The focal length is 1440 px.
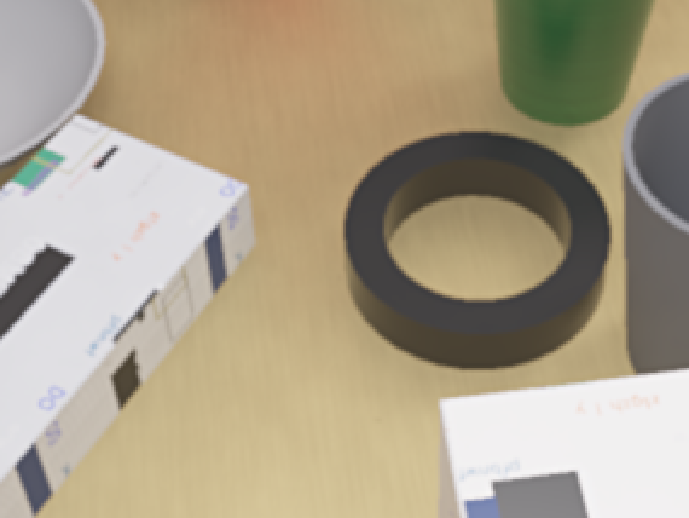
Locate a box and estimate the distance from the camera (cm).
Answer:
(13,349), 53.6 cm

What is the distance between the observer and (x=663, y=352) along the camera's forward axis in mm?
528

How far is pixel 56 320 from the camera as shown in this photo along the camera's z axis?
0.543m

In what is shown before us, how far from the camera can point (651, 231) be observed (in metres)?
0.480

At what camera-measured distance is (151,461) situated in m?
0.547

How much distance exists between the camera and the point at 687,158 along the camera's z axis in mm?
534

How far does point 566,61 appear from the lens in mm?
614
